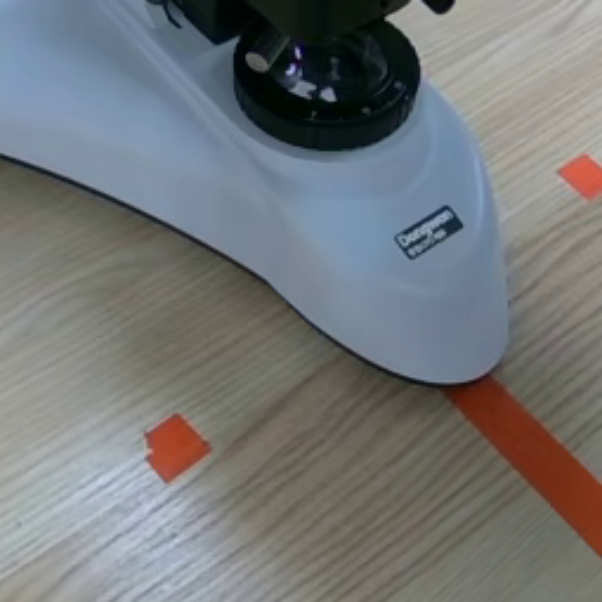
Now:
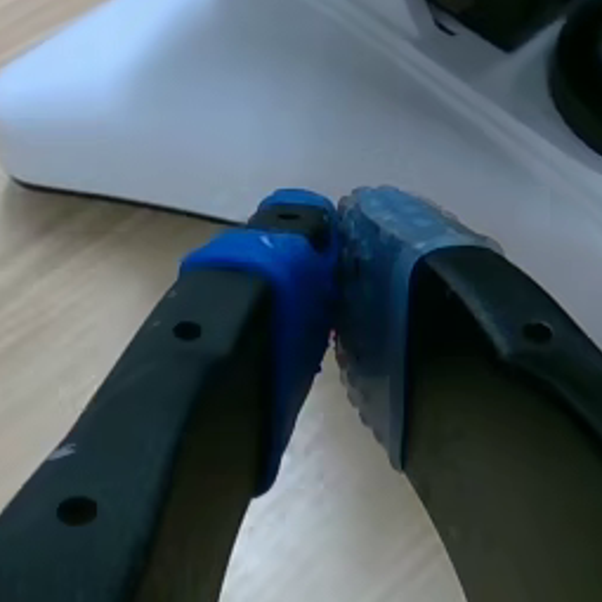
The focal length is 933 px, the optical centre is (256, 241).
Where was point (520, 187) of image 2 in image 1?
[204, 144]
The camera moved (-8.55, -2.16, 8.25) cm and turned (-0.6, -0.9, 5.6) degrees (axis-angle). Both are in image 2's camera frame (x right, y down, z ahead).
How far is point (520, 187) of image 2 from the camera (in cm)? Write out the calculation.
Match in image 1: (204, 144)
Lens distortion: small
With the camera's turn undone = (204, 144) rotated by (0.6, 0.9, -5.6) degrees = (209, 139)
Parallax in x = 209 - 520 = -311 px
Pixels from centre = 209 - 256 = -47 px
Depth = (focal length * move right - pixels from centre * move ahead) / parallax = (933 * (-8.55) - (-47) * 8.25) / (-311) = (-7977.15 - (-387.75)) / (-311) = -7589.4 / (-311) = 24.4 cm
